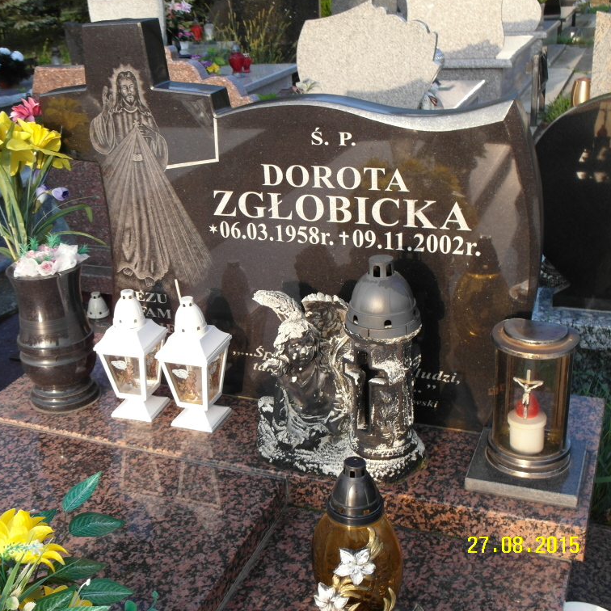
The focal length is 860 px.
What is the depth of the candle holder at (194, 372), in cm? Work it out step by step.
Edge pixels: (190, 295), (192, 429)
Physical span ≈ 22.4 cm
Span in the image = √((192 − 190)² + (429 − 295)²) = 134 px
Distance from the camera = focal length × physical span ÷ span in the image = 860 × 22.4 ÷ 134 = 143.8 cm
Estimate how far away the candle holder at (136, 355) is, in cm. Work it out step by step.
Edge pixels: (128, 289), (133, 420)
Physical span ≈ 22.7 cm
Span in the image = √((133 − 128)² + (420 − 289)²) = 131 px
Distance from the camera = focal length × physical span ÷ span in the image = 860 × 22.7 ÷ 131 = 149.0 cm
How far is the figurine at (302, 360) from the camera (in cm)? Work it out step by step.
Edge pixels: (282, 291), (287, 449)
Physical span ≈ 24.2 cm
Span in the image = √((287 − 282)² + (449 − 291)²) = 158 px
Distance from the camera = focal length × physical span ÷ span in the image = 860 × 24.2 ÷ 158 = 131.7 cm
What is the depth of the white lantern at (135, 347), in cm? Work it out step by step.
Edge pixels: (130, 289), (133, 420)
Physical span ≈ 22.7 cm
Span in the image = √((133 − 130)² + (420 − 289)²) = 131 px
Distance from the camera = focal length × physical span ÷ span in the image = 860 × 22.7 ÷ 131 = 149.0 cm
